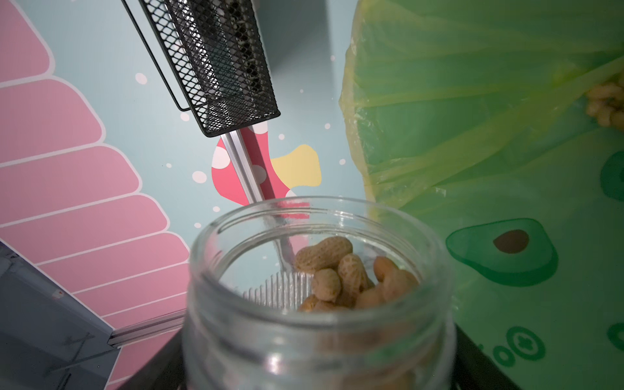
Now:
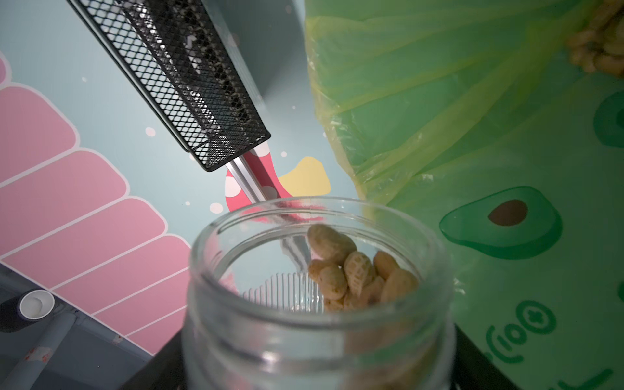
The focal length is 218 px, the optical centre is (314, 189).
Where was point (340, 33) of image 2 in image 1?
[394, 23]
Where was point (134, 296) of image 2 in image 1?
[90, 252]
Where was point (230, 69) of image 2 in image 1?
[253, 32]
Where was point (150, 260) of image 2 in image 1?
[116, 217]
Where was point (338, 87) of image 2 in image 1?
[373, 80]
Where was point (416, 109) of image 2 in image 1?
[441, 121]
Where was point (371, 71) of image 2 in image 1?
[410, 72]
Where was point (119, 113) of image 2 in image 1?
[108, 49]
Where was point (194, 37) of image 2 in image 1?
out of view
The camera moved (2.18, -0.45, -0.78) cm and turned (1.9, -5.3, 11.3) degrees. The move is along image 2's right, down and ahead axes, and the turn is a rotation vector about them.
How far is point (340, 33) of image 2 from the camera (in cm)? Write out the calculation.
Match in image 1: (394, 23)
Lens distortion: small, but non-square pixels can throw off triangulation
Depth by eye ≈ 12.4 cm
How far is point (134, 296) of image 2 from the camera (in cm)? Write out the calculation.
Match in image 1: (90, 252)
Lens distortion: small, but non-square pixels can throw off triangulation
Depth by eye ≈ 54.0 cm
